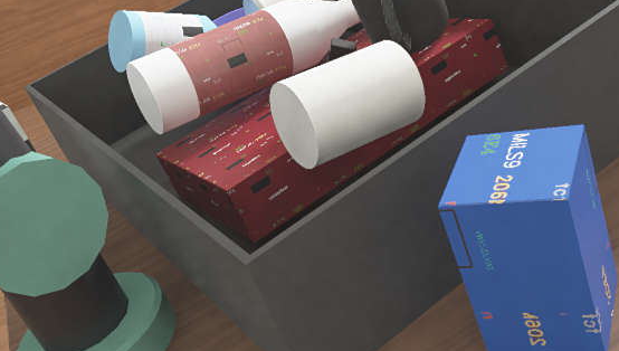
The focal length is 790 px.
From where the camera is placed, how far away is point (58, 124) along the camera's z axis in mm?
881

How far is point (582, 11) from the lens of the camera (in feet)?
2.267

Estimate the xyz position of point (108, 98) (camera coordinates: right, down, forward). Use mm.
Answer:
(-254, -97, 1016)

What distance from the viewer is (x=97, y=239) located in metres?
0.584

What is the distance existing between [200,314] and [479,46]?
1.178 ft

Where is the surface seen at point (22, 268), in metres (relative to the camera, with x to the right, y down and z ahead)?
(-0.195, 0.063, 0.550)

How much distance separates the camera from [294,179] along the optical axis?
68.2 cm

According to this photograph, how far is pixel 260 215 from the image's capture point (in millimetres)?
673

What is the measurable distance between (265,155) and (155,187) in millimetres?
115

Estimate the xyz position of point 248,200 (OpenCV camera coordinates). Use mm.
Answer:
(-51, 21, 666)

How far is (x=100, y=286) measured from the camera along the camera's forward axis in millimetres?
613

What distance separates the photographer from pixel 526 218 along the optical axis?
0.431 metres

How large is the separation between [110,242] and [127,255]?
46 millimetres

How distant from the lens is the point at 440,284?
0.565 m

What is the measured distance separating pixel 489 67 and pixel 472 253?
0.346 m

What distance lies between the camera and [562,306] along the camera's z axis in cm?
45.9
